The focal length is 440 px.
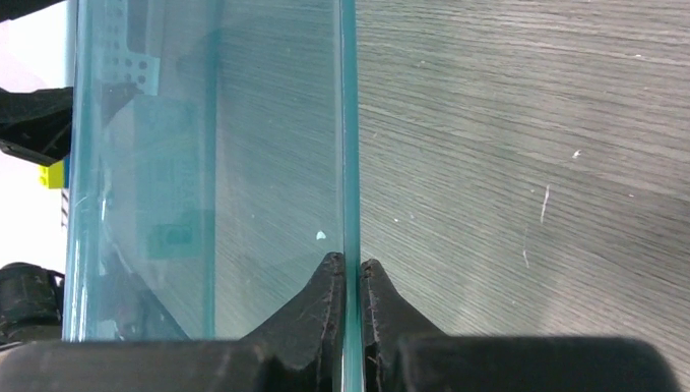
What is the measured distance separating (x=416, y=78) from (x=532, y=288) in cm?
12.2

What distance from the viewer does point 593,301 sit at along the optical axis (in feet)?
0.577

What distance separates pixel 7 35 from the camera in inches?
26.37

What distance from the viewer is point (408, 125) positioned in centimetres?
24.1

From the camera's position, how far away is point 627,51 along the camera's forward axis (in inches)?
6.45

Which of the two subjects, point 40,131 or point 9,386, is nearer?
point 9,386

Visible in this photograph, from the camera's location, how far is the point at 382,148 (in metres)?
0.255

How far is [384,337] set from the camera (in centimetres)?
7.9

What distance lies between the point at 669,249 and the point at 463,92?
0.111 meters

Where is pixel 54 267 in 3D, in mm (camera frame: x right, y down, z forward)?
(-546, 135, 837)

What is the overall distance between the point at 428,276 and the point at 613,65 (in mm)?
131

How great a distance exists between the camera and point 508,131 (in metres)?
0.200

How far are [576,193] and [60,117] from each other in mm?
326

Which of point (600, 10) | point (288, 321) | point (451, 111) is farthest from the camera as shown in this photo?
point (451, 111)

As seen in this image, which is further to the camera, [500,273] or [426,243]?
[426,243]

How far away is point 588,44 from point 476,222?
0.090 meters

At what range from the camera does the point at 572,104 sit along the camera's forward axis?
0.179m

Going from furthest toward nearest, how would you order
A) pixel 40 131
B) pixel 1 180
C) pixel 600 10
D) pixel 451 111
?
pixel 1 180, pixel 40 131, pixel 451 111, pixel 600 10

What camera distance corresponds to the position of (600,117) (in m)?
0.172

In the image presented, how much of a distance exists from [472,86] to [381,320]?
156 millimetres

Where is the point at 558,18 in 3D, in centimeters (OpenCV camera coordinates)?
(8.9, -7.4, 18.1)

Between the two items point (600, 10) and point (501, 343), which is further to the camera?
point (600, 10)

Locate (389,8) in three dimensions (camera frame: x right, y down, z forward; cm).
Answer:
(2.5, -10.4, 24.6)
